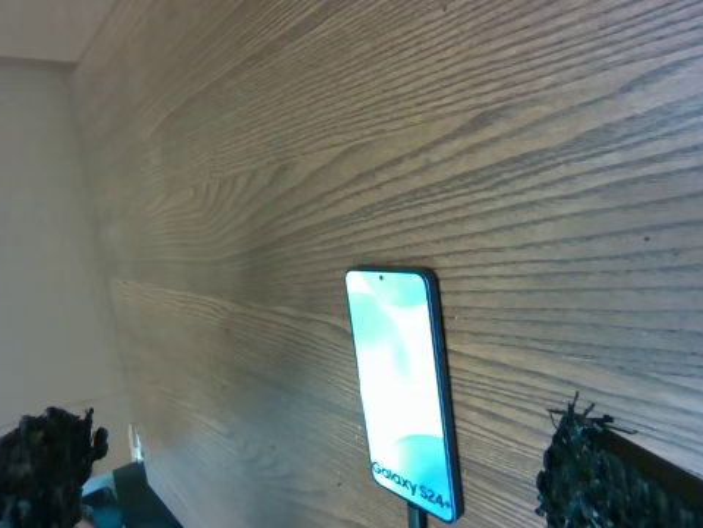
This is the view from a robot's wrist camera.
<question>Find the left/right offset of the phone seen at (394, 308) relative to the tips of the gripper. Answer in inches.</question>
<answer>Right 1.7in.</answer>
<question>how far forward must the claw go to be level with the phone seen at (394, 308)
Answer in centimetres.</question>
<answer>About 18.3cm.</answer>
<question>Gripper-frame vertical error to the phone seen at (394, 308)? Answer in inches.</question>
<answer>Down 3.0in.</answer>
